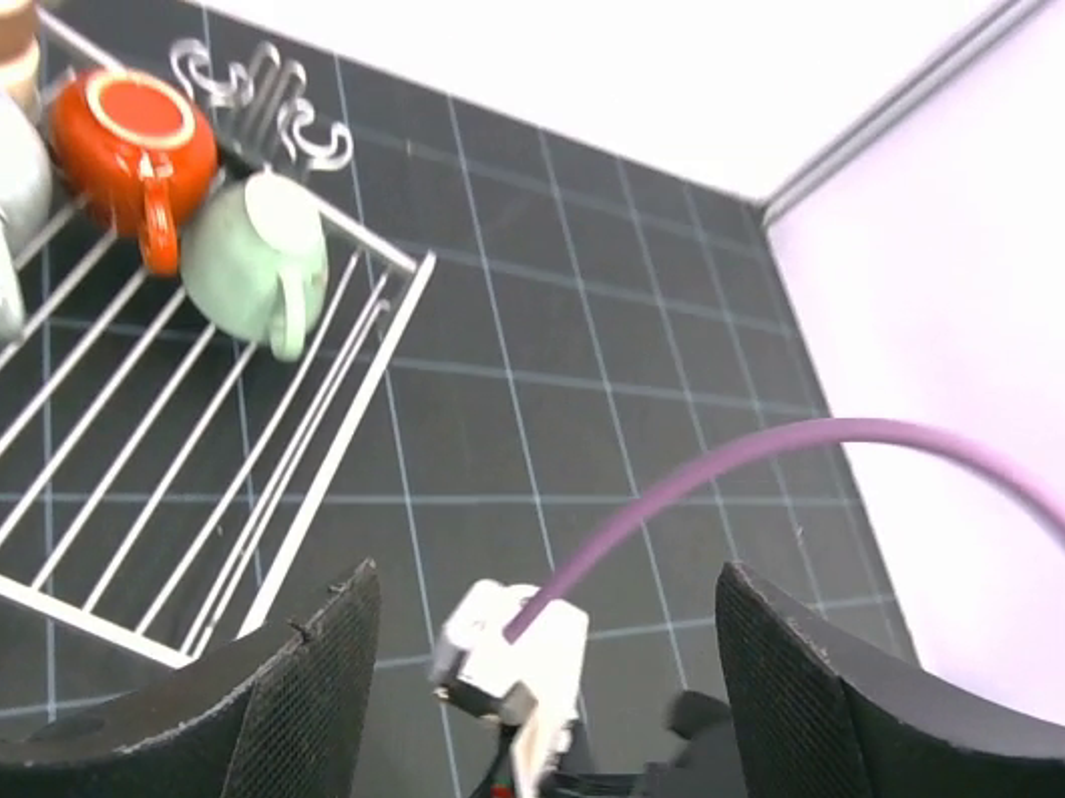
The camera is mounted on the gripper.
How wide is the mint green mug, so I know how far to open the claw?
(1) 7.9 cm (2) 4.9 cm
(1) 7.9 cm

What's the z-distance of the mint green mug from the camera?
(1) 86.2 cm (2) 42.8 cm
(2) 42.8 cm

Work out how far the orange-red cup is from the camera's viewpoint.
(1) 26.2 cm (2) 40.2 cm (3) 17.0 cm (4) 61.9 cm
(2) 40.2 cm

